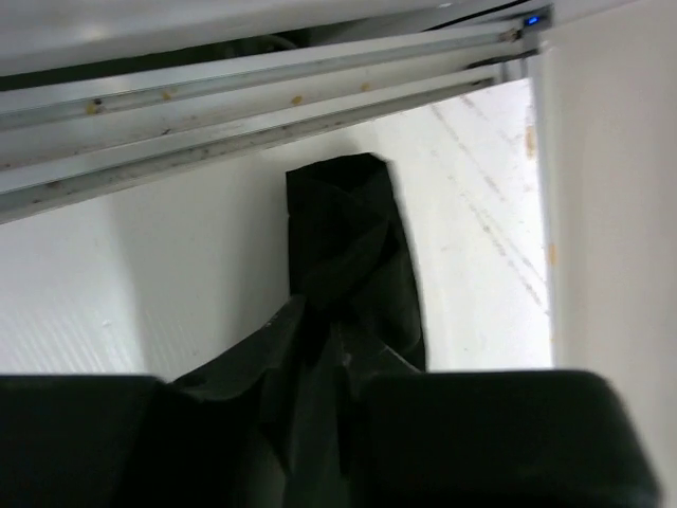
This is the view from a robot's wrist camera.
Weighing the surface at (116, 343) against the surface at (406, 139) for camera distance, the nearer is the surface at (116, 343).
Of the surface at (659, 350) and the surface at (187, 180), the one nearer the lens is the surface at (187, 180).
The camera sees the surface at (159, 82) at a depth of 10.0 inches.
